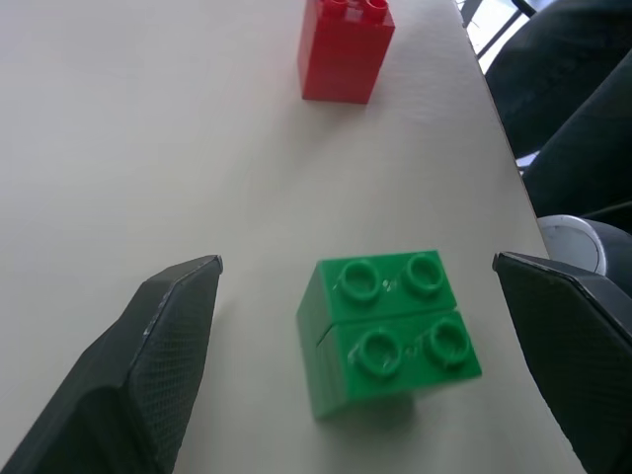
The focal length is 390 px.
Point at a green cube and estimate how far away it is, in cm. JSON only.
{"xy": [382, 331], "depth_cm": 8.5}
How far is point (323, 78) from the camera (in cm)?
15.8
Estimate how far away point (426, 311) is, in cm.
9.2
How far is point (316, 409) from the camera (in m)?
0.099
